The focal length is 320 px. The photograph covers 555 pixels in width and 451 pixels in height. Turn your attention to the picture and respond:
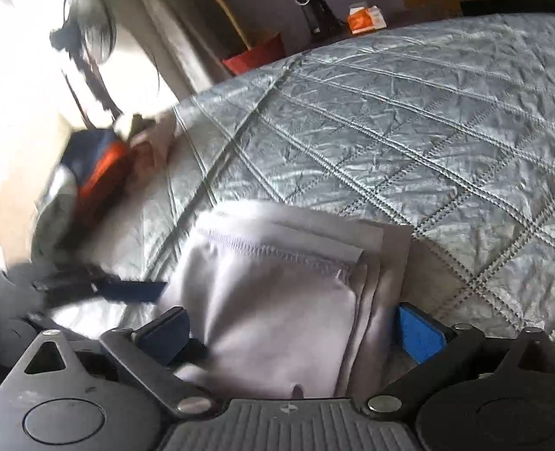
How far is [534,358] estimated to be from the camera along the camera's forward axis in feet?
0.201

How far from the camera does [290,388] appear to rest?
0.445 feet

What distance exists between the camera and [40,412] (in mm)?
41

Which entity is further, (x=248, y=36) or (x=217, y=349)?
(x=248, y=36)

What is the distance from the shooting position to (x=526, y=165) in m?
0.161

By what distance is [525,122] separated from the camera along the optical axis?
0.606 feet

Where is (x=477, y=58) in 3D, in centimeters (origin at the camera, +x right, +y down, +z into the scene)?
(22.5, -19.5, 27.7)

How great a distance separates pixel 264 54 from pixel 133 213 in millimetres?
900

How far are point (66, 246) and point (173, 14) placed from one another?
1.114 metres

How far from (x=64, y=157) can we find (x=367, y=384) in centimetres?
66.2

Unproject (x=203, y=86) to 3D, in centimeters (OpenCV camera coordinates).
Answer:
(-32.3, -60.3, 127.7)

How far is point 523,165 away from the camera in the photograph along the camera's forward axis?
0.163 meters

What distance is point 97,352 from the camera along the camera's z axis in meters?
0.073

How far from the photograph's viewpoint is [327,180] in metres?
0.249

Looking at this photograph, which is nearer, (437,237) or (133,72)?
(437,237)

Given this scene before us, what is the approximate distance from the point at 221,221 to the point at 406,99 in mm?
218

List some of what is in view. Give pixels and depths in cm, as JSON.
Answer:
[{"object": "fan", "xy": [86, 28], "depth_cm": 97.2}, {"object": "garment", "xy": [280, 303], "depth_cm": 15.9}, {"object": "red plant pot", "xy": [254, 54], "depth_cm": 104.8}]

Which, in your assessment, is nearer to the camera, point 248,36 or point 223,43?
point 248,36
